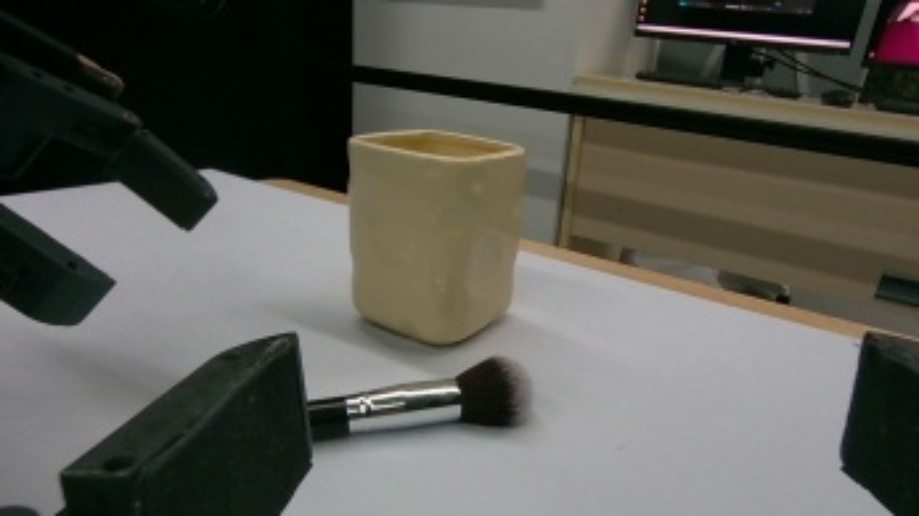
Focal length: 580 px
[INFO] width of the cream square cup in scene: 9.7 centimeters
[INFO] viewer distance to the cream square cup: 29.3 centimeters
